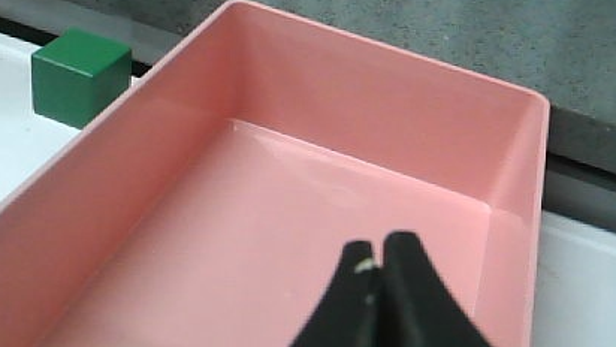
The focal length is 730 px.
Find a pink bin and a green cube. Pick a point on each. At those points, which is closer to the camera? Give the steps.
Pink bin: at (105, 317), depth ~ 39.4 cm
Green cube: at (82, 71), depth ~ 50.1 cm
Depths: 39.4 < 50.1
Answer: pink bin
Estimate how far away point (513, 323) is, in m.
0.36
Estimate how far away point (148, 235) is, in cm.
44.9
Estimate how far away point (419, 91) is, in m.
0.52
